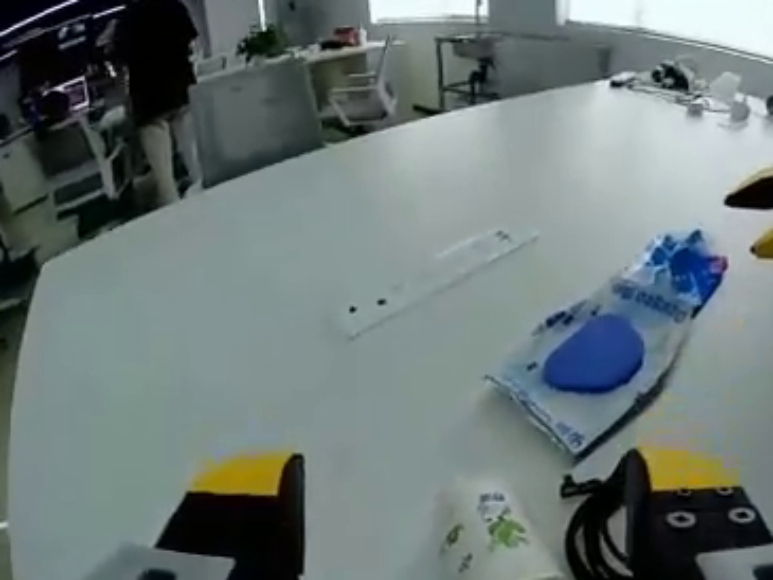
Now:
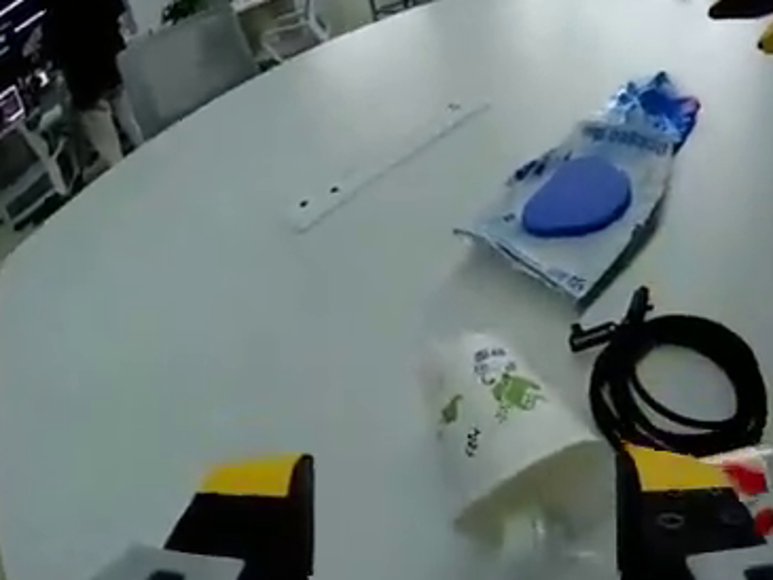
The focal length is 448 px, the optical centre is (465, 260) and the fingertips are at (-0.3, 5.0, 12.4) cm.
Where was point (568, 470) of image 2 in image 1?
out of view
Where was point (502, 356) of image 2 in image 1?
[501, 501]
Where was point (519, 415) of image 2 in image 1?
[505, 551]
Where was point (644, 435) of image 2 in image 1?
[604, 576]
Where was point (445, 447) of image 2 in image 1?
[444, 561]
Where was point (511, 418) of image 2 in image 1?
[498, 551]
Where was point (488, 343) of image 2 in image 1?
[492, 489]
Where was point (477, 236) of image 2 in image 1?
[501, 384]
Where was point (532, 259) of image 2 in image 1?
[544, 411]
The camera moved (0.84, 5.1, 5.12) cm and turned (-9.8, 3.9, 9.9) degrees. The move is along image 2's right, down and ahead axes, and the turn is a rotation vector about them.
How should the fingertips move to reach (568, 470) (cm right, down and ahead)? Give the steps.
Match in image 1: out of view, so can't triangulate
Estimated depth ≈ 17.0 cm
Right of the camera ≈ 4.3 cm
Down from the camera ≈ 8.9 cm
Offset = (right, down, depth) - fingertips = (4.3, 8.9, 17.0) - (-0.3, 5.0, 12.4) = (4.6, 3.9, 4.6) cm
Is that point where the fingertips would close? no
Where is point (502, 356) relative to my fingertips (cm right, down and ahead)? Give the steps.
Match in image 1: (501, 501)
Lens distortion: too large to triangulate
Estimated depth ≈ 20.9 cm
Right of the camera = (x - centre x) × depth / focal length = (502 - 465) × 20.9 / 448 = 1.7 cm
Down from the camera = (y - centre y) × depth / focal length = (356 - 260) × 20.9 / 448 = 4.5 cm
Offset = (right, down, depth) - fingertips = (1.7, 4.5, 20.9) - (-0.3, 5.0, 12.4) = (2.0, -0.5, 8.5) cm
Is that point where the fingertips would close? no
